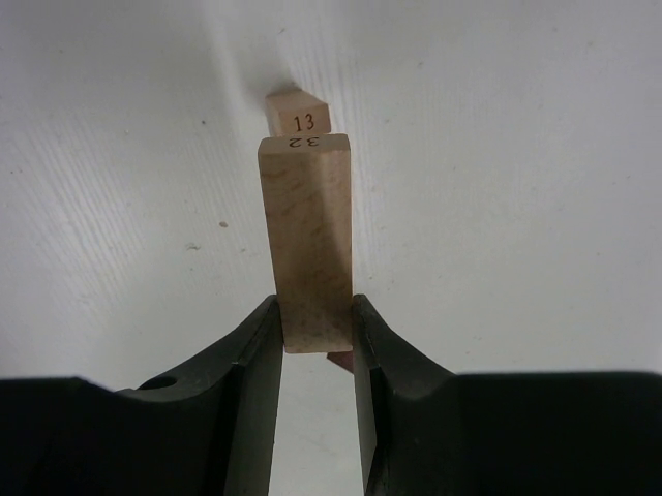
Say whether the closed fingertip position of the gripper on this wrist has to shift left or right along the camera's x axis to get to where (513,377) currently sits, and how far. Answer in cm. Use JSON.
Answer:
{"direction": "right", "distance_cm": 2.0}

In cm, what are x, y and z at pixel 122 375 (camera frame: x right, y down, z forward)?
(-16.9, 10.0, 32.5)

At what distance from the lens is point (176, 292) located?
0.996ft

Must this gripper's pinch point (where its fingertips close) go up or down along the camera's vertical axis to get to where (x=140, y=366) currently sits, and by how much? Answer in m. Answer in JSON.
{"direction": "down", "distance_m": 0.073}

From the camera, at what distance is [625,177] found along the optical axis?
0.35 m

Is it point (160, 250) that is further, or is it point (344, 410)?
point (344, 410)

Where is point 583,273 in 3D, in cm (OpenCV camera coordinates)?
(24.5, 2.2, 39.7)

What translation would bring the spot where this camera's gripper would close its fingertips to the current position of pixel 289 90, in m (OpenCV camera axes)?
(-0.023, -0.122, 0.110)

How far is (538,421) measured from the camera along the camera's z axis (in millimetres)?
31

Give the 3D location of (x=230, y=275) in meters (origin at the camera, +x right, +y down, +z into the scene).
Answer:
(-0.078, 0.018, 0.308)

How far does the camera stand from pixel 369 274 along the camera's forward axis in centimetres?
33.8

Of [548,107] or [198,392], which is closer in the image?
[198,392]

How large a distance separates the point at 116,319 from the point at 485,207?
0.30m

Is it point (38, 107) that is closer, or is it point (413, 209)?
point (38, 107)

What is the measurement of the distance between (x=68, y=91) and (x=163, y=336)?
0.18 metres

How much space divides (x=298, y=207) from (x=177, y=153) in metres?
0.18

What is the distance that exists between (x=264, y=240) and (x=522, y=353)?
1.002ft

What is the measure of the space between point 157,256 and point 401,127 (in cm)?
19.5

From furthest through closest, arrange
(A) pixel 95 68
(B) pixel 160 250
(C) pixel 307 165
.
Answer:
(B) pixel 160 250 > (A) pixel 95 68 > (C) pixel 307 165

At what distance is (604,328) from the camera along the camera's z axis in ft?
1.45

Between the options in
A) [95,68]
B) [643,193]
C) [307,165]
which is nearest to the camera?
[307,165]

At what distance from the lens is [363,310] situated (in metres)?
0.12

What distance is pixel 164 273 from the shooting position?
295mm

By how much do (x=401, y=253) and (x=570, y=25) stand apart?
7.93 inches

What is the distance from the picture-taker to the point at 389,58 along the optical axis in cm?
26.5

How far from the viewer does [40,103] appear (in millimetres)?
231

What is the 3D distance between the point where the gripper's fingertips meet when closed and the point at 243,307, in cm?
18.7
